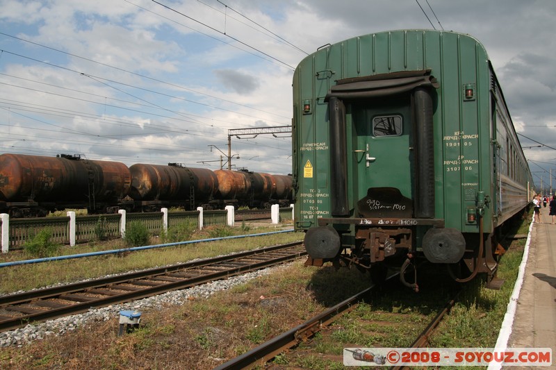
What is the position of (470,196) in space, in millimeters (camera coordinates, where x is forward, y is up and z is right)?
(5992, -148, 2555)

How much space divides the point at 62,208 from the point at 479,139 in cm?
2001

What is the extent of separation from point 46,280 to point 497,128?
9.36 meters

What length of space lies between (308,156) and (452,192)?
7.12ft

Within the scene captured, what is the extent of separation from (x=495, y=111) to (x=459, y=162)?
4.45ft

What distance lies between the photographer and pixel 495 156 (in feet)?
21.8

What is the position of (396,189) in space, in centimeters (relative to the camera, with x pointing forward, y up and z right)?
(631, -6, 166)

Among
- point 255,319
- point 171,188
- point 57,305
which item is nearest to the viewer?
point 255,319

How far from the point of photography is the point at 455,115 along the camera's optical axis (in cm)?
612

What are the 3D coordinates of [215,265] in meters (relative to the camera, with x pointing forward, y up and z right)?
(12.09, -2.16, -1.69)

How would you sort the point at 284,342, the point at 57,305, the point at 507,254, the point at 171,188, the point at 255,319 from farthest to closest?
1. the point at 171,188
2. the point at 507,254
3. the point at 57,305
4. the point at 255,319
5. the point at 284,342

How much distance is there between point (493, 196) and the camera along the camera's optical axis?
6.22 metres

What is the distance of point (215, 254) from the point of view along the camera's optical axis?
14234 millimetres

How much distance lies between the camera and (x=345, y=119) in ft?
21.4

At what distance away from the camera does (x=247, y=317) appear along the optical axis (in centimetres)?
658

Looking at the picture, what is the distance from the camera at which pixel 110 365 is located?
4.88m

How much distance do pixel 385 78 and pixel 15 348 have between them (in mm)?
5952

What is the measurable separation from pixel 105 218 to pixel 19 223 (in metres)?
3.10

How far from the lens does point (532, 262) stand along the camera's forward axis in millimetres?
11641

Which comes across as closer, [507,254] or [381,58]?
[381,58]

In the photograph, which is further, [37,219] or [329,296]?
[37,219]

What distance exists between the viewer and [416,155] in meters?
6.02

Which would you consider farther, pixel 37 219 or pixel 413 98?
pixel 37 219
